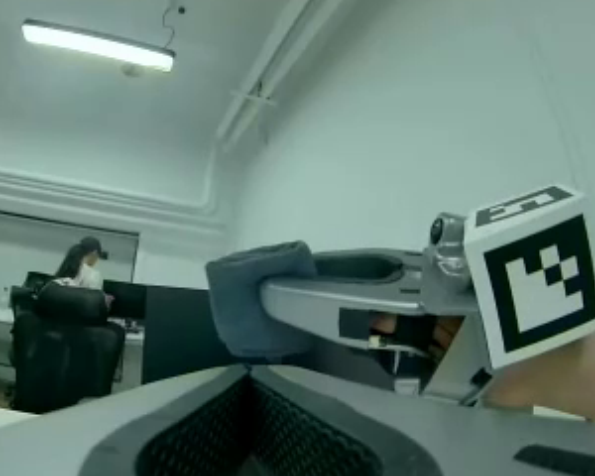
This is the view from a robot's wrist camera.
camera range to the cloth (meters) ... 0.20
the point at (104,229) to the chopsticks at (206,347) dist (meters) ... not in view
